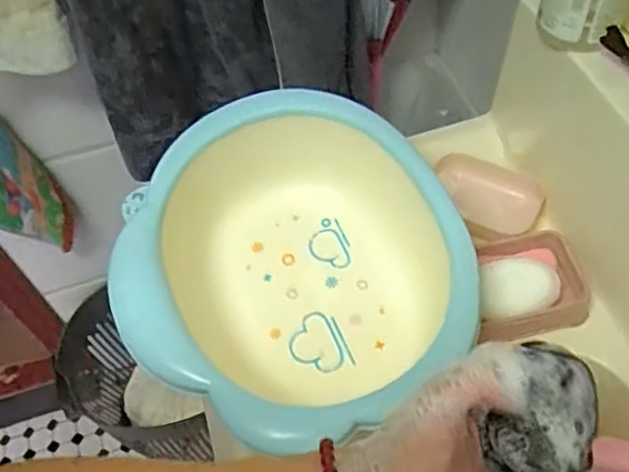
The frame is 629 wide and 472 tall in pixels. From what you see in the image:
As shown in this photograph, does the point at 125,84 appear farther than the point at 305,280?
Yes

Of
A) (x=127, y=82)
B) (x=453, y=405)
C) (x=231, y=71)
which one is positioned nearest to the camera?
(x=453, y=405)

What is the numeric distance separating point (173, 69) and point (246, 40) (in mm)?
104

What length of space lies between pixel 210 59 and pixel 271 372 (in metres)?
0.49

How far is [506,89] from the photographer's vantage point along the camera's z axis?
690 millimetres

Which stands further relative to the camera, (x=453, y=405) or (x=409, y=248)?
(x=409, y=248)

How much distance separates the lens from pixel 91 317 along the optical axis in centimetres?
130.1

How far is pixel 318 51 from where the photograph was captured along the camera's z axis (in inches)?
34.19

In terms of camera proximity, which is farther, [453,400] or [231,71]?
[231,71]

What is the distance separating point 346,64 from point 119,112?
0.990 ft

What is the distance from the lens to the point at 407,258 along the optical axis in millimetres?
618

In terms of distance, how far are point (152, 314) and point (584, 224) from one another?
0.46 m

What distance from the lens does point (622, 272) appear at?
690 millimetres

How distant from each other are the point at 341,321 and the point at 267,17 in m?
0.41

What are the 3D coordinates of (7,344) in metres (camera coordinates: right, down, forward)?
(-0.708, 0.252, 1.588)

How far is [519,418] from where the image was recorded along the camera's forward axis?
13.26 inches

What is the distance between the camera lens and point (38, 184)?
995 mm

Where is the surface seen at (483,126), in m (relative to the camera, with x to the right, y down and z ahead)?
(0.183, -0.119, 0.722)

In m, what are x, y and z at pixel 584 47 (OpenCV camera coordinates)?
(0.228, -0.159, 0.560)

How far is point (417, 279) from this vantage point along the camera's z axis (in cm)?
61.3

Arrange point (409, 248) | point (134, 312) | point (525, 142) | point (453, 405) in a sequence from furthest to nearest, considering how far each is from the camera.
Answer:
point (525, 142) > point (409, 248) > point (134, 312) > point (453, 405)

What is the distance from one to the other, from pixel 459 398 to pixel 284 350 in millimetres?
288

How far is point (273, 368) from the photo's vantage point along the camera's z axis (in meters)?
0.60
